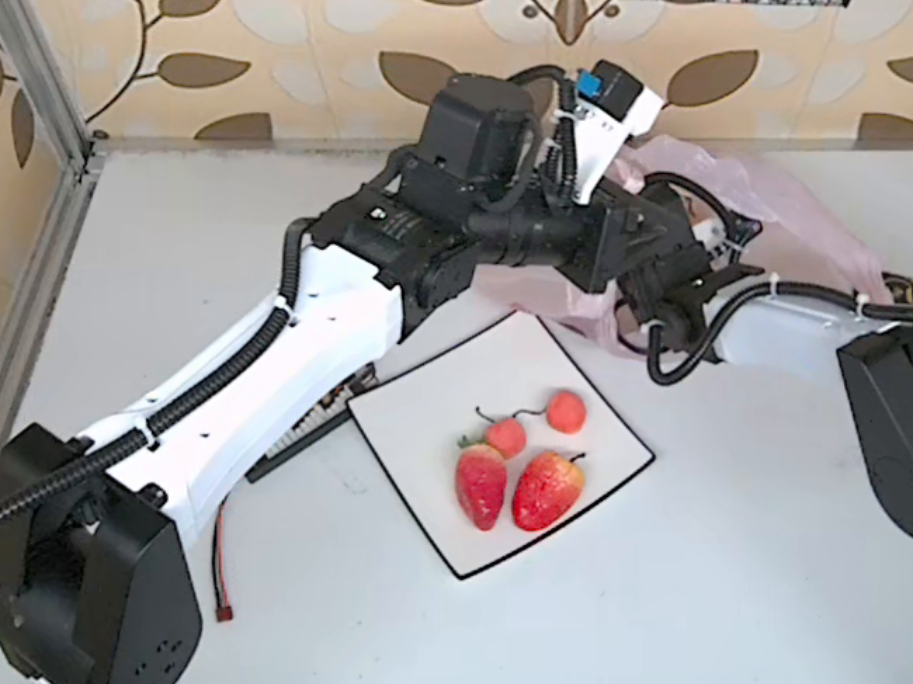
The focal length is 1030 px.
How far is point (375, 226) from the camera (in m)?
0.600
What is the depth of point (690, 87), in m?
1.203
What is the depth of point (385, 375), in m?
1.025
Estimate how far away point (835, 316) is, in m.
0.685
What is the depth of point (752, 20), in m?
1.130
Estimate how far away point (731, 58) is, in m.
1.175
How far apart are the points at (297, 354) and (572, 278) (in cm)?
23.7
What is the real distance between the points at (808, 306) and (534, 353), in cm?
37.3
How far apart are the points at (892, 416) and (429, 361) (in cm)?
52.6
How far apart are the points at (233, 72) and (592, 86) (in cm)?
63.7
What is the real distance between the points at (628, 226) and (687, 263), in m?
0.201
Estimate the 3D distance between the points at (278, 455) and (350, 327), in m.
0.457
